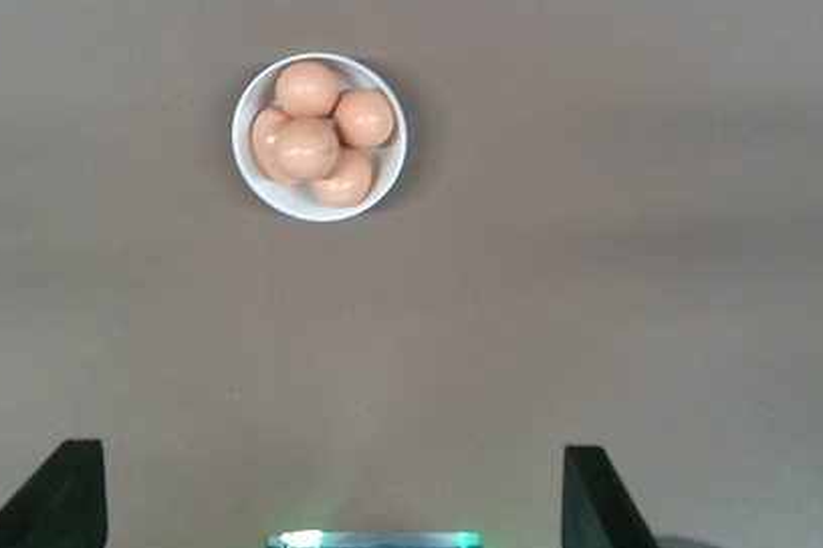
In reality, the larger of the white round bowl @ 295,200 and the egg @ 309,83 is the white round bowl.
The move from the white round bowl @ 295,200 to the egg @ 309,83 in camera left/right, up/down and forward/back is 1.4 cm to the right, 7.9 cm up and 4.0 cm back.
